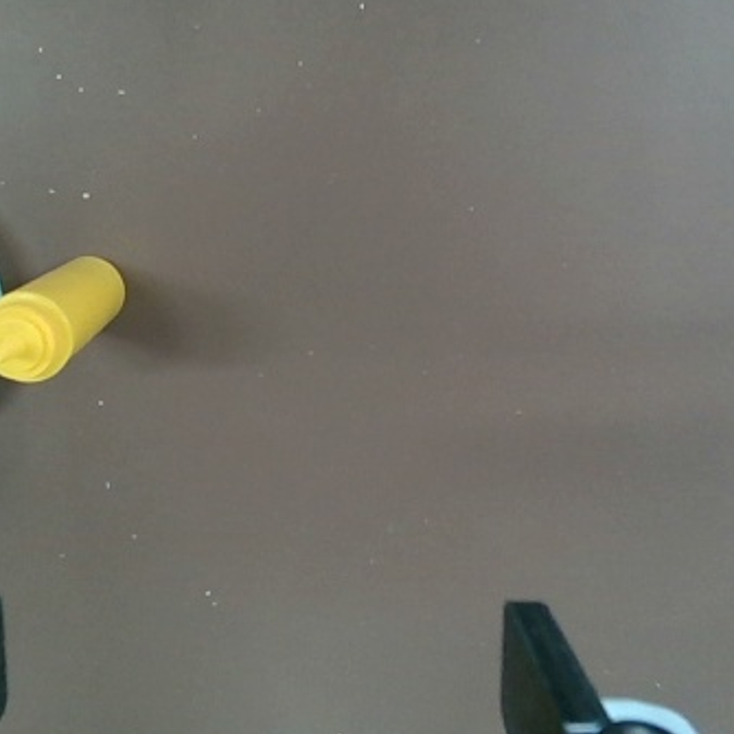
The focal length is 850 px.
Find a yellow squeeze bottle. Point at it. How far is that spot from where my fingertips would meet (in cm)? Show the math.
Where the fingertips would meet: pixel (263, 619), depth: about 16.4 cm
Yellow squeeze bottle: pixel (58, 312), depth: about 43.9 cm
Forward = object depth - fingertip depth = 43.9 - 16.4 = 27.5 cm
Right of the fingertips: about -12.5 cm
Down from the fingertips: about -5.9 cm
Total distance = sqrt(forward^2 + right^2 + down^2) = sqrt(27.5^2 + (-12.5)^2 + (-5.9)^2) = 30.8 cm
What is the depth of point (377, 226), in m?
0.56
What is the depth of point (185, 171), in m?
0.55
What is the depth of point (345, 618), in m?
0.62
